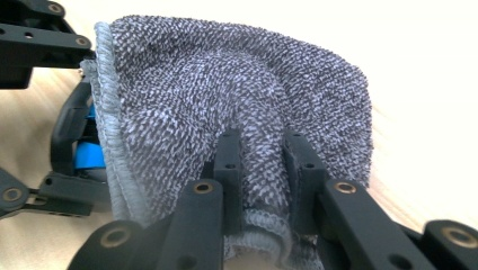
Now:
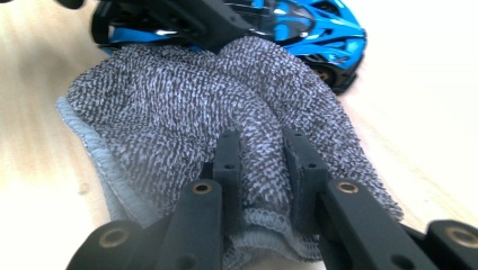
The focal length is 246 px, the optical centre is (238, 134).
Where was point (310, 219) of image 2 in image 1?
on the gripper
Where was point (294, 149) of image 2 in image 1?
on the gripper
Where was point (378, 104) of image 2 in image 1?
hidden
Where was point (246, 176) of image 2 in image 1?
moved
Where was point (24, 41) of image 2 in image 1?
out of view
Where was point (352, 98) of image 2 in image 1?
hidden
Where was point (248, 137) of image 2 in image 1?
moved
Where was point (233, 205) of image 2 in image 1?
on the gripper
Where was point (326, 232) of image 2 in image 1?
on the gripper
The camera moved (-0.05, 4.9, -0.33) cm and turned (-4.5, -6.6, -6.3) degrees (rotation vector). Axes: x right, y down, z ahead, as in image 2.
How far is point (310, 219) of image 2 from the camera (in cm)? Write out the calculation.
Same point in image 1: it moves with the camera, so can't triangulate
Depth ≈ 7.1 cm
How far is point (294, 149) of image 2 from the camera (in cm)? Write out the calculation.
Same point in image 1: it moves with the camera, so can't triangulate
Depth ≈ 7.5 cm
